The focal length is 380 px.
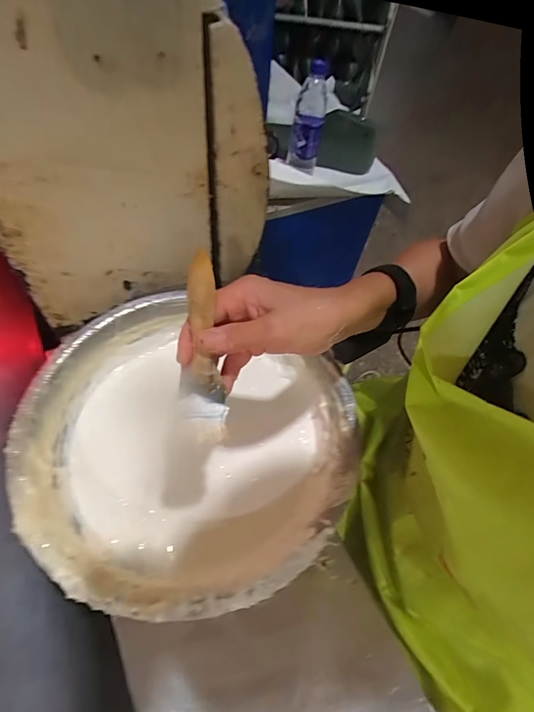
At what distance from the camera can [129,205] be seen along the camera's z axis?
397 mm

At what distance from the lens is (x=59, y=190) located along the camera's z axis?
35.1 cm

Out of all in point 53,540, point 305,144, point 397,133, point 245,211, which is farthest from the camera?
point 397,133

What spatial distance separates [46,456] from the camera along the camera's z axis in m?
0.37

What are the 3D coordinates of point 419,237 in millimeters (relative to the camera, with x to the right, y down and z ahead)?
(829, -646, 2049)

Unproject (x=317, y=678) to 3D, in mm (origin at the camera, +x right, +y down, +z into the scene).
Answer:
(48, 305, 357)

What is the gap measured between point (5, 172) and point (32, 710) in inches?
19.29

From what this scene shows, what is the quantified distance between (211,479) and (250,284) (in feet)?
0.77

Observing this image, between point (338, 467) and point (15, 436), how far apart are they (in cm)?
31.2

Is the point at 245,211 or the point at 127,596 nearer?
the point at 127,596

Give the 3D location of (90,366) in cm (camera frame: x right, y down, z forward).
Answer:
(-20.6, 1.2, 44.0)

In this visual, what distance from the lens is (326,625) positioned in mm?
379

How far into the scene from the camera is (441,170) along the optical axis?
1.83m

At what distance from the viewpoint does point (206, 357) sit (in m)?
0.28

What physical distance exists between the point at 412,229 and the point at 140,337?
186.6 cm

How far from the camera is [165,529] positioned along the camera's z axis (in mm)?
386

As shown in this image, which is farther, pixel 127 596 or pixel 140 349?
pixel 140 349

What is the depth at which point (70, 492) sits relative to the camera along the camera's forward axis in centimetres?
38.7

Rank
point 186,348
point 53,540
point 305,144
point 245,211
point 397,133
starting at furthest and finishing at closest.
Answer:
point 397,133 → point 305,144 → point 245,211 → point 53,540 → point 186,348

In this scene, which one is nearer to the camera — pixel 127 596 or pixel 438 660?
pixel 127 596

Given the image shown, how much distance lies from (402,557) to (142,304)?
40.1cm

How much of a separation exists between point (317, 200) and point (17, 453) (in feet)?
2.32

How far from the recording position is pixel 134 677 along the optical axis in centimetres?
34.3
